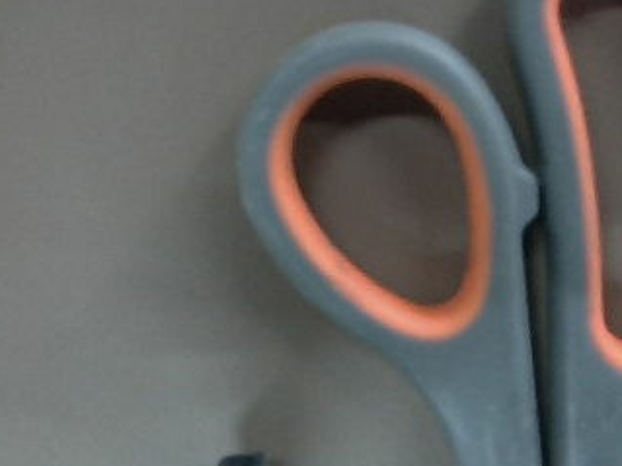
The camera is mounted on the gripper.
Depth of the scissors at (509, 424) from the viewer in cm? 14.4 centimeters.
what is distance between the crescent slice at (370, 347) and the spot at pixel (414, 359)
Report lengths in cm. I'd need a view that shows the crescent slice, and this one doesn't.
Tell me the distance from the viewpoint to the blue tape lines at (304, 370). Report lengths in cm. No blue tape lines in view, so I can't say.
